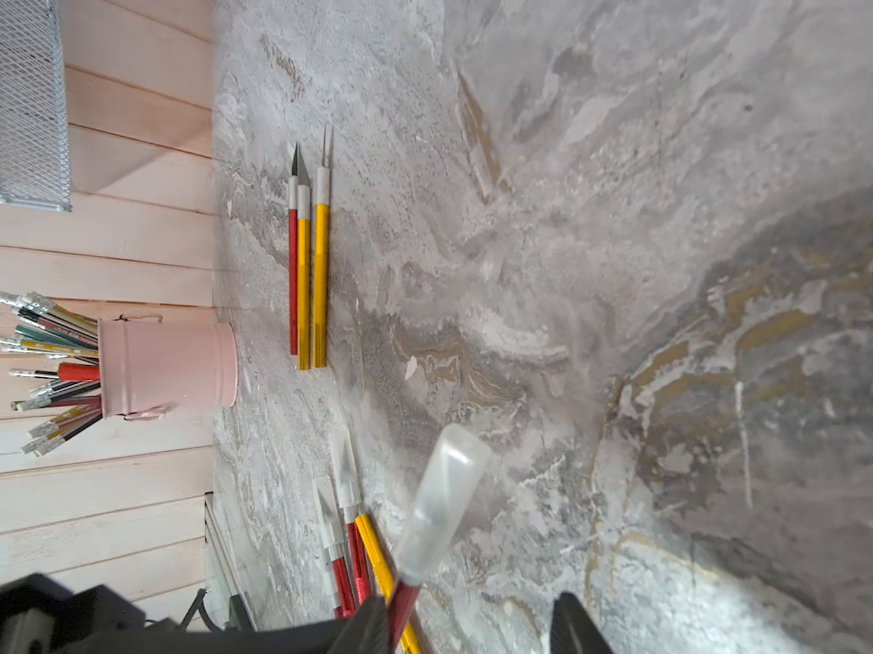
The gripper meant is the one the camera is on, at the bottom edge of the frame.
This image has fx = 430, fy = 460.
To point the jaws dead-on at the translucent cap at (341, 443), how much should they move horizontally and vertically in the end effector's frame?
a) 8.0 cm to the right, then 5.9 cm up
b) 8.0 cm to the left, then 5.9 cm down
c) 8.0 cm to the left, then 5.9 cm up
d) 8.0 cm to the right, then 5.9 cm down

b)

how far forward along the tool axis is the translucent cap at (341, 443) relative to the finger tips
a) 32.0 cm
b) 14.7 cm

b)

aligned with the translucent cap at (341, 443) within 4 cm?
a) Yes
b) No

b)

